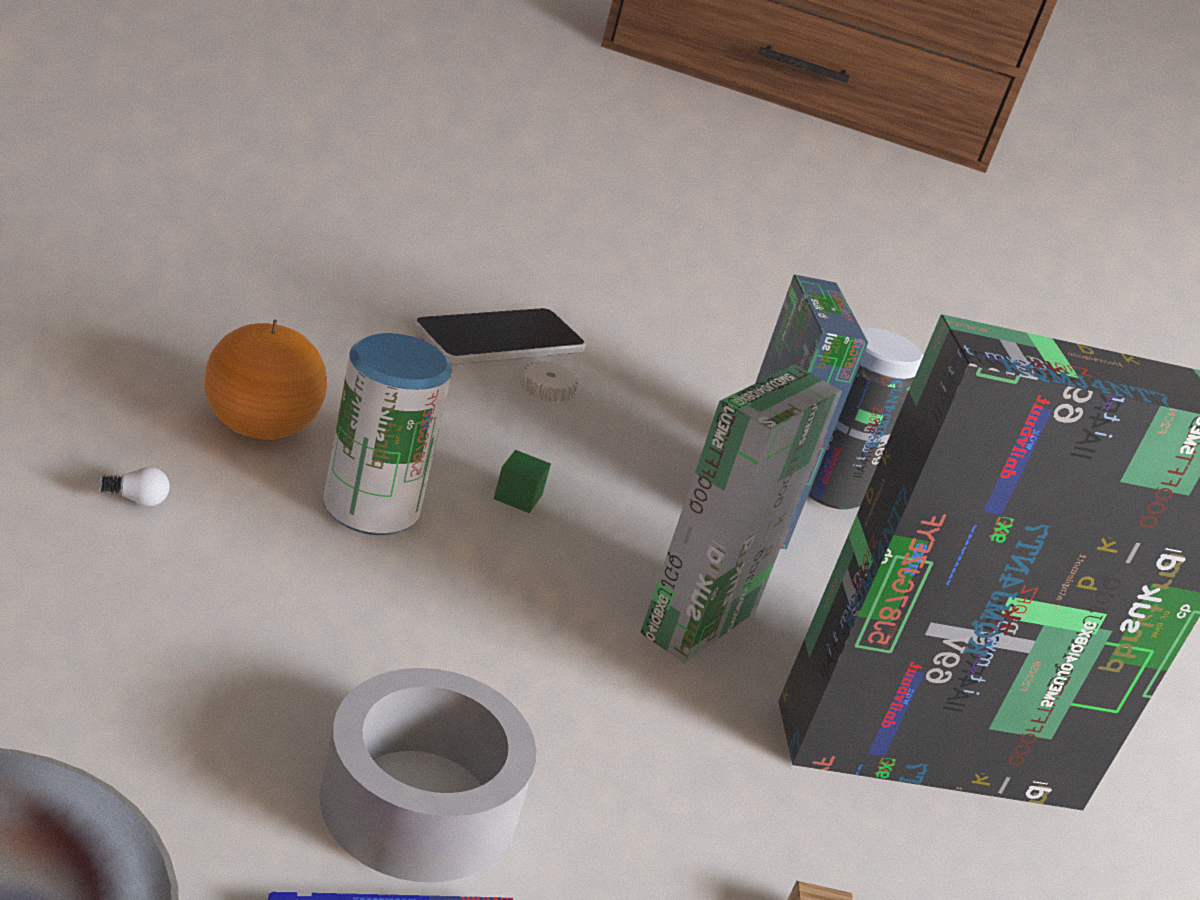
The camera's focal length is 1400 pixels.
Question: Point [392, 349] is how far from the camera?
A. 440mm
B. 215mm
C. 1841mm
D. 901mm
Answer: D

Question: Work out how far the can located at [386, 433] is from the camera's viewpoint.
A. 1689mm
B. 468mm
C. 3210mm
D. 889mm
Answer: D

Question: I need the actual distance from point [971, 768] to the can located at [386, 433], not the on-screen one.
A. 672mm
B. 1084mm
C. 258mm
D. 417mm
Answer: D

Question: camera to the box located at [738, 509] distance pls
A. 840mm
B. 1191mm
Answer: A

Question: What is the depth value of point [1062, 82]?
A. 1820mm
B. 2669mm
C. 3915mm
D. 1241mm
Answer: B

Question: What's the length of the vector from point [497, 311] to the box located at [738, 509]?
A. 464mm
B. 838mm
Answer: A

